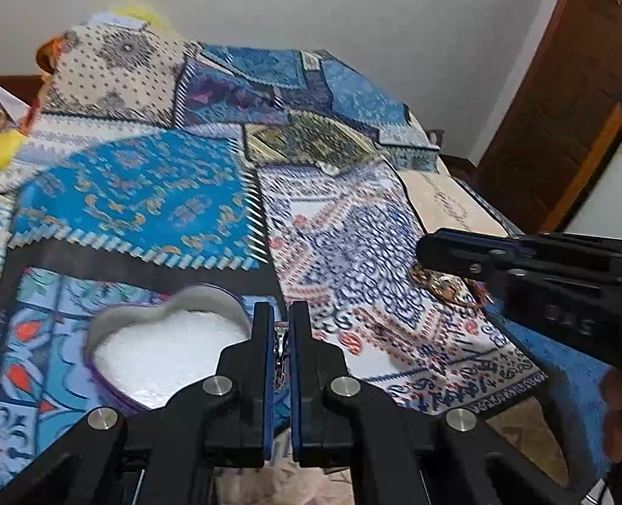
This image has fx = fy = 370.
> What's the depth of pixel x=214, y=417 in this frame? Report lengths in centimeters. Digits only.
7.4
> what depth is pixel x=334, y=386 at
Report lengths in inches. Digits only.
3.2
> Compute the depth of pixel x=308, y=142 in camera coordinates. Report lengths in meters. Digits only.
0.528
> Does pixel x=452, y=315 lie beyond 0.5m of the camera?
No.
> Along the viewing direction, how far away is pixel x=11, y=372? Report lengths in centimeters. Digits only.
16.2
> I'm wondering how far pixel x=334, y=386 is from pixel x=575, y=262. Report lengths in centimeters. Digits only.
15.5
